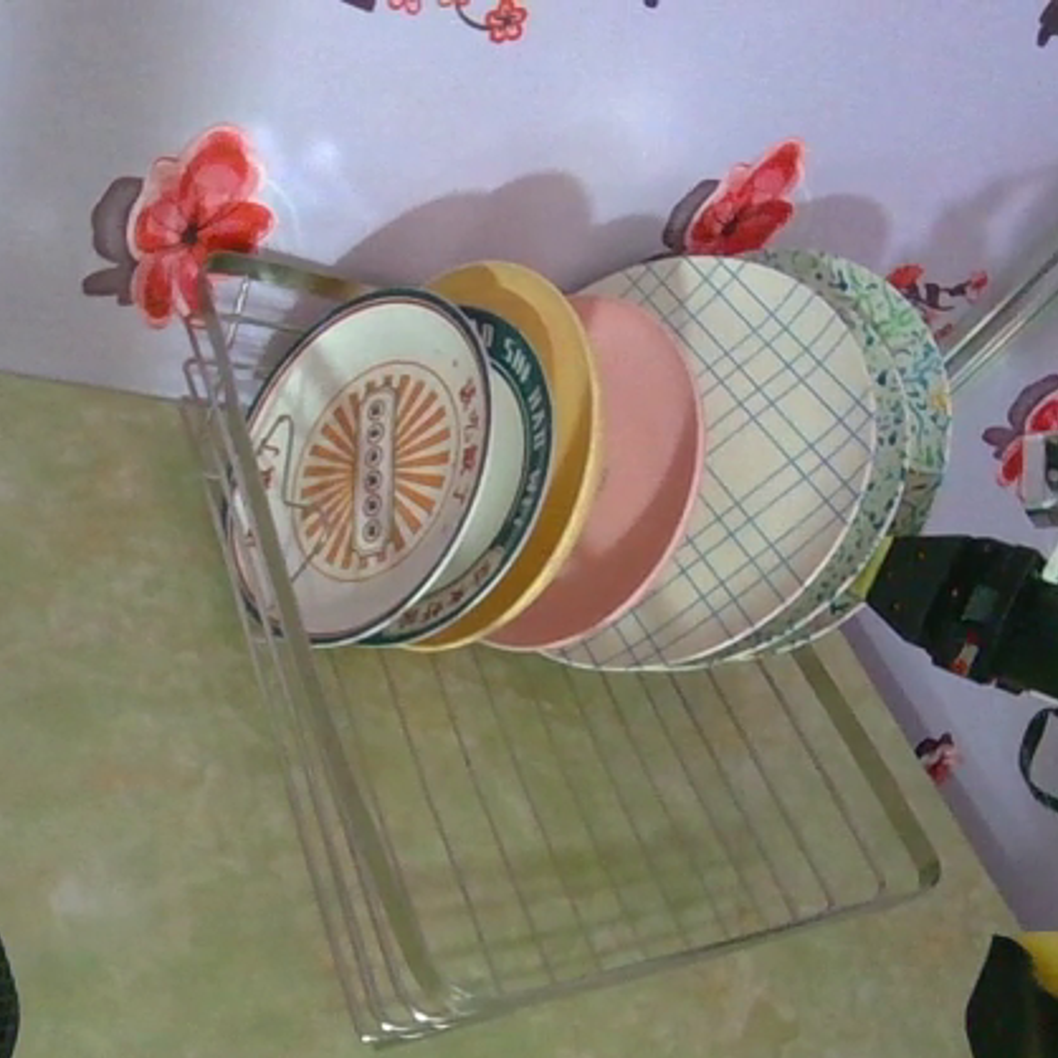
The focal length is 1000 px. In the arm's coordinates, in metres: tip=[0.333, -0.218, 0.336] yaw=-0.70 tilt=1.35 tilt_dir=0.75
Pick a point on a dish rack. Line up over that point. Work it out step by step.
Dish rack: at (527, 828)
Spot straight below the gripper: below the picture
Offset right in the picture ≈ 0.191 m
Offset up in the picture ≈ 0.254 m
Picture right, in the arm's axes = (cos(yaw), sin(yaw)) = (cos(-0.70), sin(-0.70)) = (0.765, -0.644)
Picture up, in the arm's axes = (-sin(yaw), cos(yaw)) = (0.644, 0.765)
Move = offset right * picture right + offset up * picture up = 0.191 * (0.765, -0.644) + 0.254 * (0.644, 0.765) = (0.310, 0.071) m
Goal = tip + move = (0.333, -0.218) + (0.310, 0.071) = (0.643, -0.147) m
Distance to move = sqrt(0.310^2 + 0.071^2) = 0.318 m
Lined up before the move (within 0.02 m)? 0.318 >= 0.02, so no
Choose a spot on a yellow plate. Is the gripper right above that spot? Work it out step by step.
Yellow plate: at (517, 292)
Spot straight below the gripper: below the picture
Offset right in the picture ≈ 0.072 m
Offset up in the picture ≈ 0.405 m
Picture right, in the arm's axes = (cos(yaw), sin(yaw)) = (cos(-0.70), sin(-0.70)) = (0.765, -0.644)
Picture up, in the arm's axes = (-sin(yaw), cos(yaw)) = (0.644, 0.765)
Move = offset right * picture right + offset up * picture up = 0.072 * (0.765, -0.644) + 0.405 * (0.644, 0.765) = (0.316, 0.263) m
Goal = tip + move = (0.333, -0.218) + (0.316, 0.263) = (0.649, 0.045) m
Distance to move = sqrt(0.316^2 + 0.263^2) = 0.411 m
Lined up (within 0.02 m)? 0.411 >= 0.02, so no
